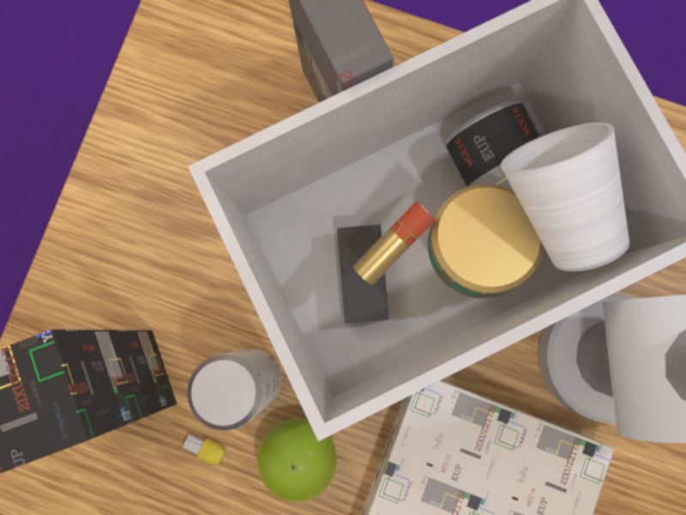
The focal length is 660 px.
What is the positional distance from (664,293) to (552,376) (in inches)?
5.42

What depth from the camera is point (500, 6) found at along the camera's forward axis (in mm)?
1347

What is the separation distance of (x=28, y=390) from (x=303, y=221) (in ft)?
0.927

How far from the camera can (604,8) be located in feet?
4.406

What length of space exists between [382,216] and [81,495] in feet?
1.201

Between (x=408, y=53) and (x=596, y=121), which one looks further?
(x=408, y=53)

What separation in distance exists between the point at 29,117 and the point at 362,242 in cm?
104.5

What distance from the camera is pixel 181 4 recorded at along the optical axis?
63.5 cm

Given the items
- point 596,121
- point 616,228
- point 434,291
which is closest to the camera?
point 616,228

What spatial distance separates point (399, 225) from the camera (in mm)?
496

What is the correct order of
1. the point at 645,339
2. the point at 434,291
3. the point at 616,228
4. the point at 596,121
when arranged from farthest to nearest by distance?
the point at 434,291
the point at 596,121
the point at 616,228
the point at 645,339

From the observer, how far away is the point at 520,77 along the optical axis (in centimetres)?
60.4

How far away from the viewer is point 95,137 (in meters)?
0.622

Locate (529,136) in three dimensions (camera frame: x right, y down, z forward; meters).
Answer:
(0.153, -0.099, 0.542)

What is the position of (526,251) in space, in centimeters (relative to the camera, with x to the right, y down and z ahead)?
(13.7, -0.4, 49.4)

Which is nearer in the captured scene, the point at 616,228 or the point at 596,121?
the point at 616,228

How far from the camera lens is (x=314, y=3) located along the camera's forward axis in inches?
17.47

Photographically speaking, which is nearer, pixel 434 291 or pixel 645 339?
pixel 645 339

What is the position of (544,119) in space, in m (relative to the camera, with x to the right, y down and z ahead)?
(0.184, -0.125, 0.601)

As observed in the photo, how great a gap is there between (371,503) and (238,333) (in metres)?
0.187

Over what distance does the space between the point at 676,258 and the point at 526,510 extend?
23.0 centimetres

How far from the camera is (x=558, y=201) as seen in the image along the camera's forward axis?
442 millimetres

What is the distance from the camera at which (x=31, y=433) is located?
0.394 m
